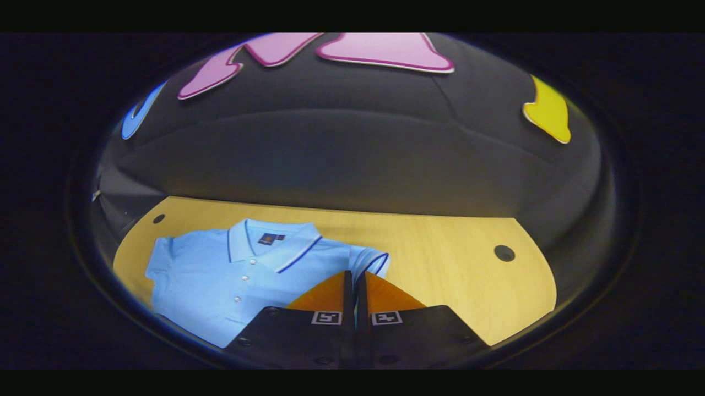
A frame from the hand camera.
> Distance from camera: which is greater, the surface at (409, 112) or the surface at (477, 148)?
The surface at (477, 148).
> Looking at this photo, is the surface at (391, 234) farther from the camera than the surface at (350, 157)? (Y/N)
Y.
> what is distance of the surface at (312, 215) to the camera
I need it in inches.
About 12.7 inches.
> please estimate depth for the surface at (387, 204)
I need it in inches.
About 12.3 inches.
